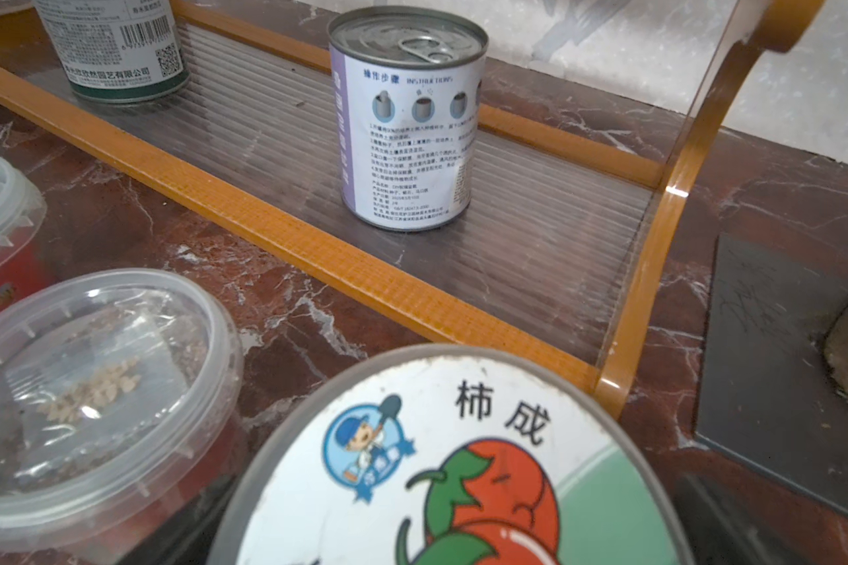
### Could you estimate how far the white-lidded jar at (75, 426) is from the camera?
a. 11 centimetres b. 5 centimetres
a

### Say whether the white-lidded jar at (75, 426) is left of the gripper.
a. No b. Yes
b

